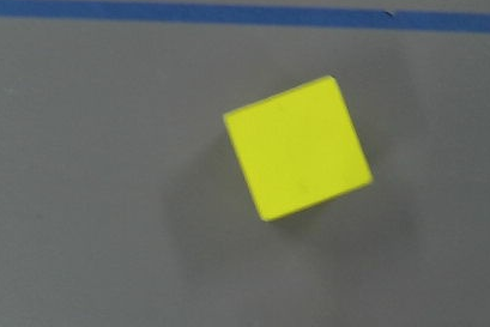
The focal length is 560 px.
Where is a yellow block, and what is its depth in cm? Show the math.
Position in the image: (294, 138)
Edge pixels: (242, 169), (354, 127)
Apparent size = sqrt((354 - 242)^2 + (169 - 127)^2) = 120 px
True size ≈ 5.0 cm
Depth = focal length * true size / apparent size = 560 * 5.0 / 120 = 23.3 cm
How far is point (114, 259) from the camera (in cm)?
28.8
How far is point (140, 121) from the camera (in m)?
0.286
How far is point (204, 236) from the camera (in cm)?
28.7
